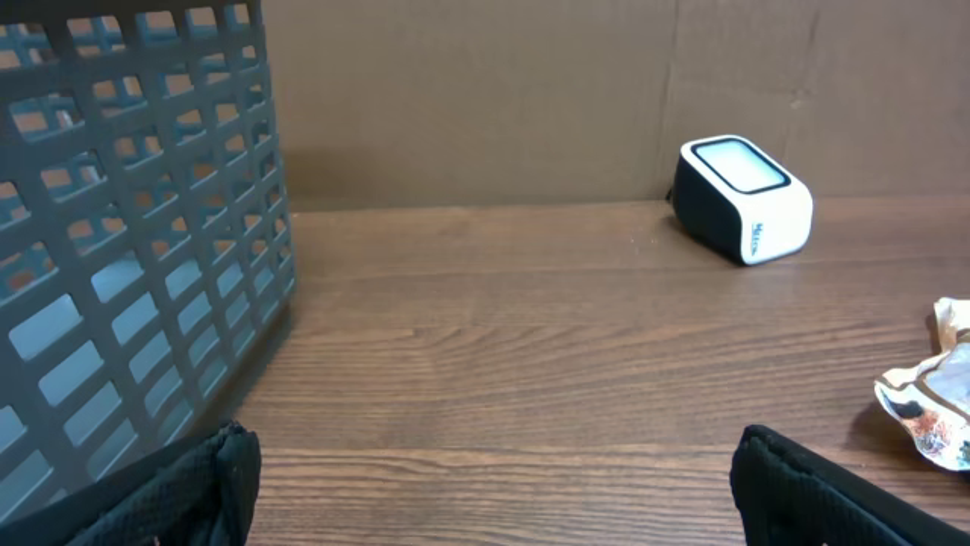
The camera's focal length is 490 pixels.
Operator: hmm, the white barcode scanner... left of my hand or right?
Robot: right
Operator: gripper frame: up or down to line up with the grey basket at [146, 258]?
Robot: down
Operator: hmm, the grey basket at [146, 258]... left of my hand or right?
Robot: left
